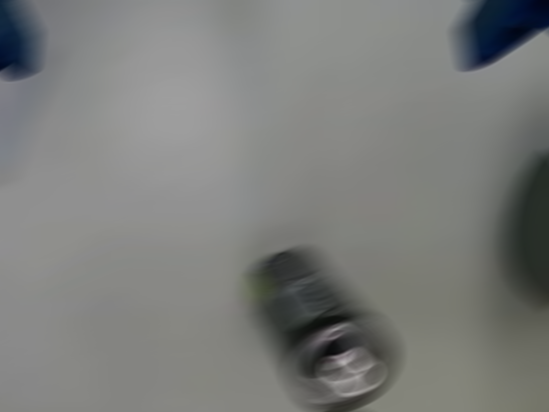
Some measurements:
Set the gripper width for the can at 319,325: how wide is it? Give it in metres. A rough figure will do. 0.05
